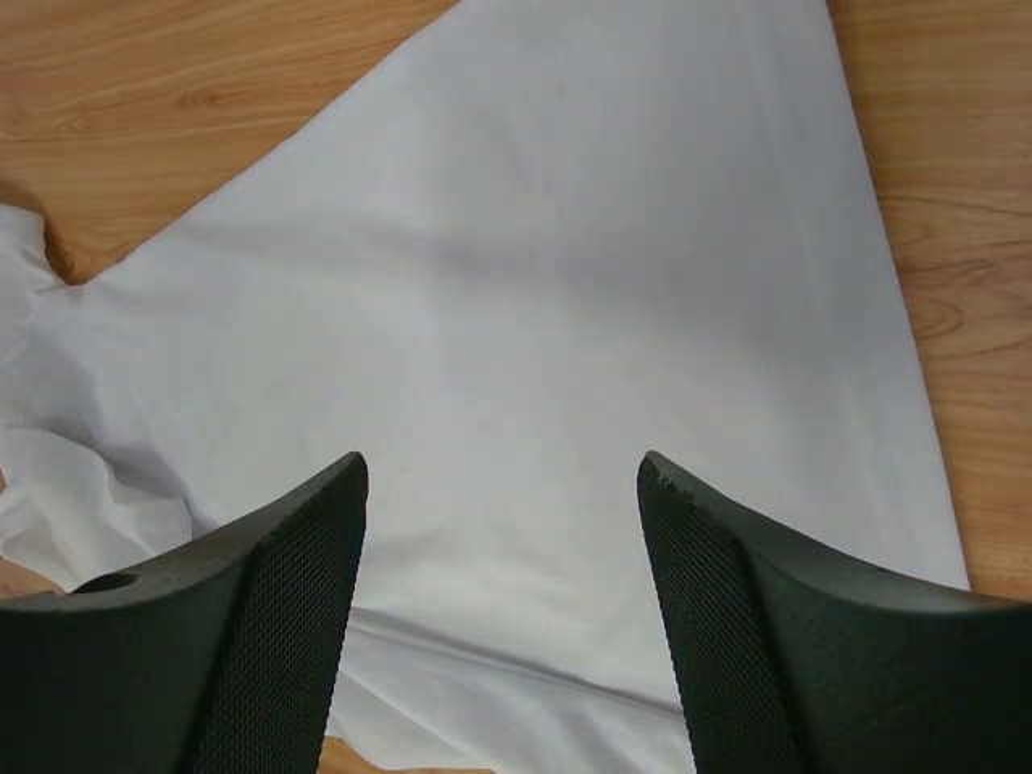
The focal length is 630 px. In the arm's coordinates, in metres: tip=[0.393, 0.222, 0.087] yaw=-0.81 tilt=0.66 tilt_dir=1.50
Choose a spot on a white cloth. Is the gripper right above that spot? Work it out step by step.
White cloth: pixel (578, 241)
Where the gripper would land: (603, 375)
Offset right in the image ≈ -0.010 m
Offset up in the image ≈ 0.043 m
Image right, in the arm's axes = (cos(yaw), sin(yaw)) = (cos(-0.81), sin(-0.81)) = (0.689, -0.724)
Image up, in the arm's axes = (-sin(yaw), cos(yaw)) = (0.724, 0.689)
Move = offset right * image right + offset up * image up = -0.010 * (0.689, -0.724) + 0.043 * (0.724, 0.689) = (0.024, 0.037) m
Goal = tip + move = (0.393, 0.222) + (0.024, 0.037) = (0.417, 0.259) m
Length of the move = sqrt(0.024^2 + 0.037^2) = 0.044 m
Lined up (within 0.02 m)? 0.044 >= 0.02, so no
